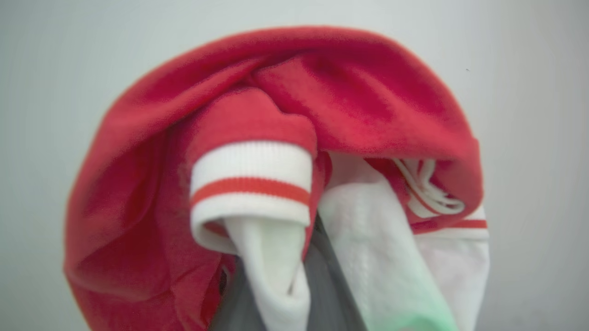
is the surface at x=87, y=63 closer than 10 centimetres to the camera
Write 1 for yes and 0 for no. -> 0
